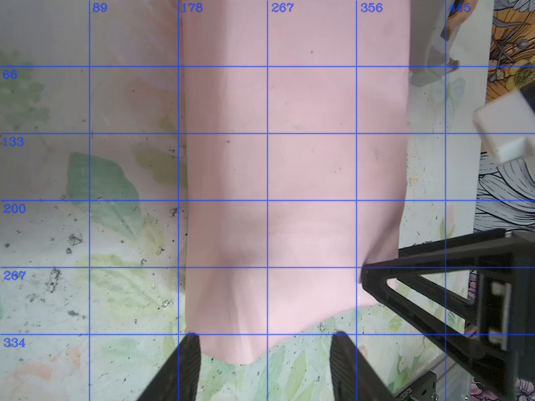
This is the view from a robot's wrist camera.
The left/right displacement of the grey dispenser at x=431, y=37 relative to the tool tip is 19.2 centimetres right.
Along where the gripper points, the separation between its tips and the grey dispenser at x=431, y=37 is 28.0 centimetres.
